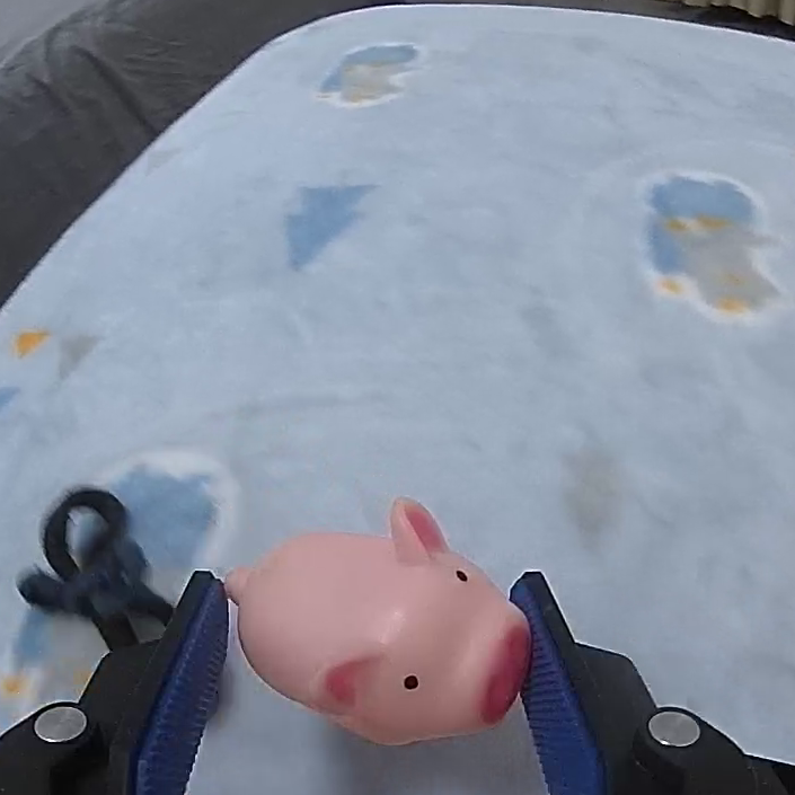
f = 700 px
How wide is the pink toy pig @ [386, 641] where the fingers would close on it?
around 4.0 centimeters
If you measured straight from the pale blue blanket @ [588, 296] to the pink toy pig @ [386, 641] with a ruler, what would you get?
around 15.4 centimeters
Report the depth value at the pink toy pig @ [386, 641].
around 9.4 centimeters
